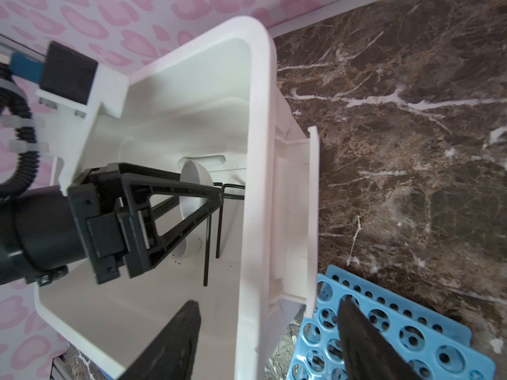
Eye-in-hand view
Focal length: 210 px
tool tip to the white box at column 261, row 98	10.2 centimeters
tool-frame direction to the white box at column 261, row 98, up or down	up
